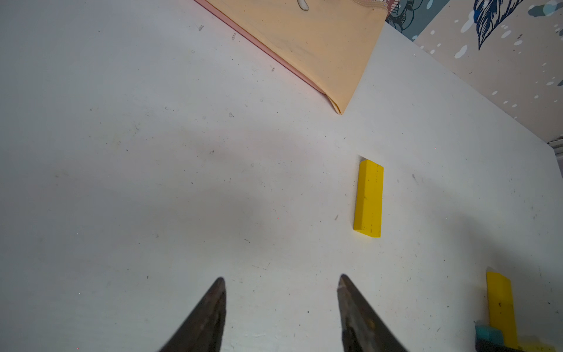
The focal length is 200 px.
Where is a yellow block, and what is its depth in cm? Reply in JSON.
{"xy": [370, 177], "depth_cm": 25.8}
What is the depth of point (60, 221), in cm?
15.0
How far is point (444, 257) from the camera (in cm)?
28.5
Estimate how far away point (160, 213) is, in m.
0.175
